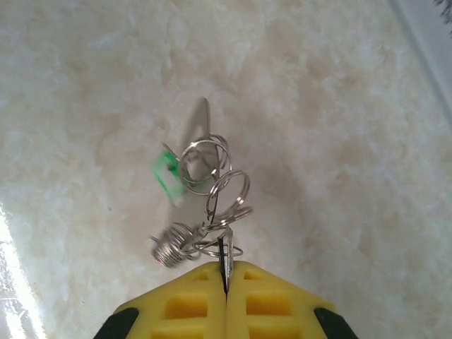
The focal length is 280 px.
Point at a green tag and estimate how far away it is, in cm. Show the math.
Position in the image: (165, 167)
Endpoints: (158, 156), (182, 193)
Span in pixels = √((182 − 158)² + (193 − 156)²) = 44 px
Actual span ≈ 5.0 cm
Distance = focal length × actual span / span in pixels = 280 × 5.0 / 44 = 31.8 cm
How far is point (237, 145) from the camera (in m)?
0.345
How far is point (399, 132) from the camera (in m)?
0.422
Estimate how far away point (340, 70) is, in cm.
41.4
